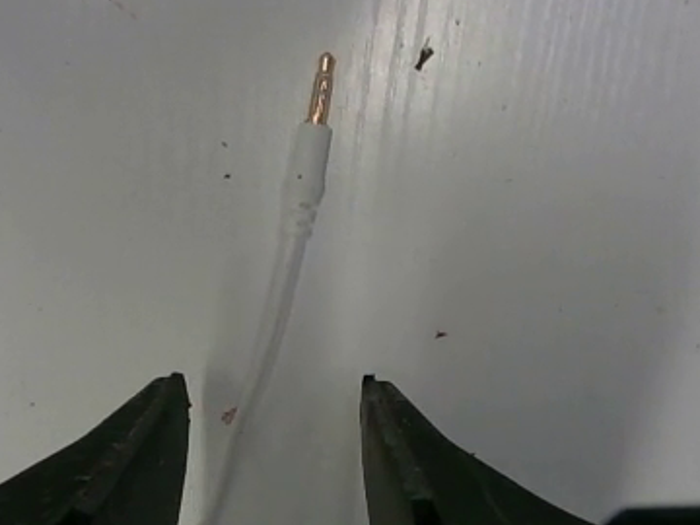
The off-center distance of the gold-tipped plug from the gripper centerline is 1.1 centimeters right.
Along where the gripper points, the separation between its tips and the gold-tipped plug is 5.3 centimeters.
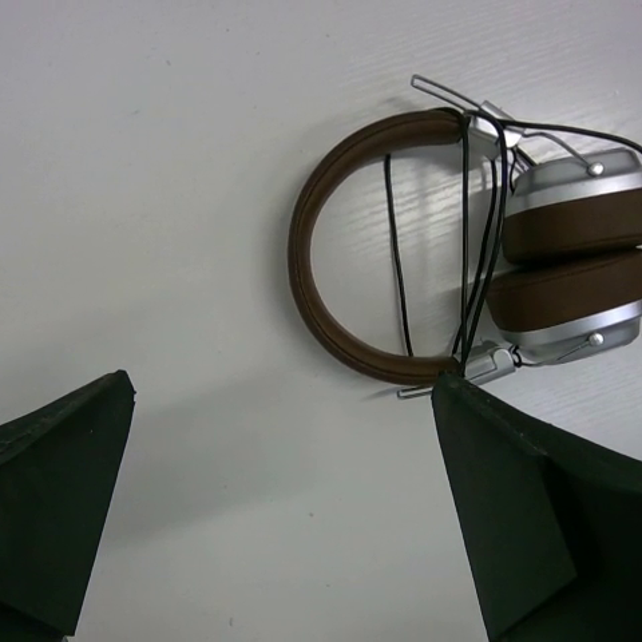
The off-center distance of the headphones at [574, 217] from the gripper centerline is 13.1 centimeters right.
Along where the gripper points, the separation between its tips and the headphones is 10.7 centimeters.
